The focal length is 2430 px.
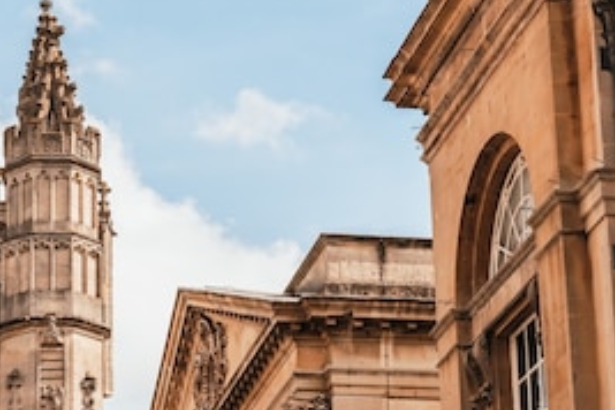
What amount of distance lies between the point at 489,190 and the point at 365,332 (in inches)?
294

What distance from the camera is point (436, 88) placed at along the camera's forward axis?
23877 millimetres

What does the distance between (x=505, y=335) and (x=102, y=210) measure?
3936 centimetres

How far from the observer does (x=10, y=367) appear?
1912 inches

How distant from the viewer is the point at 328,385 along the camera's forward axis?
2969 cm

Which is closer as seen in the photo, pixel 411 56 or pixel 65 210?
pixel 411 56

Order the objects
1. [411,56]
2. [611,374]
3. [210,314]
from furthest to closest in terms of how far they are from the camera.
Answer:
[210,314] → [411,56] → [611,374]

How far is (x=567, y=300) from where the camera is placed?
19.6m

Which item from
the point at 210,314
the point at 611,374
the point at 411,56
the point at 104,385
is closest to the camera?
the point at 611,374

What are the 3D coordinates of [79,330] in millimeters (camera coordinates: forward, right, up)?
(48519, -4563, -2510)

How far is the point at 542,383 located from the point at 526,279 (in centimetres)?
92

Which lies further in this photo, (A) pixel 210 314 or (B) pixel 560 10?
(A) pixel 210 314

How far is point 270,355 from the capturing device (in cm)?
3056

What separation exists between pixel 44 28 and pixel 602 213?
33.6 meters

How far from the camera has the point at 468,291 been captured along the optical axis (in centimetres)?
2280

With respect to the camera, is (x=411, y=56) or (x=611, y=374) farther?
(x=411, y=56)

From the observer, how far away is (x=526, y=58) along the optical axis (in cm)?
2119

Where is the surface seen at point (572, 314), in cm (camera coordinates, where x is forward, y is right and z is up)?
(1958, 212, -88)

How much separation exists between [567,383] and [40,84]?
1287 inches

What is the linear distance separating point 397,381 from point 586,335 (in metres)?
10.4

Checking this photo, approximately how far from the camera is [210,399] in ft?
112

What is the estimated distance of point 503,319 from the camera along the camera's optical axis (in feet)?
71.5

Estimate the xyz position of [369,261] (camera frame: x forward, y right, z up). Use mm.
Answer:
(30247, 770, -701)
